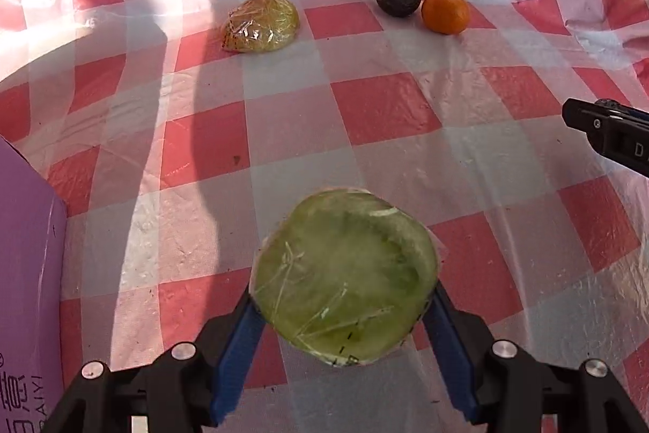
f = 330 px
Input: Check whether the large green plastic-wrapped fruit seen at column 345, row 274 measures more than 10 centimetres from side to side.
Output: no
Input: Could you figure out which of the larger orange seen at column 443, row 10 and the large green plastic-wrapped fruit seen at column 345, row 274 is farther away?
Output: the larger orange
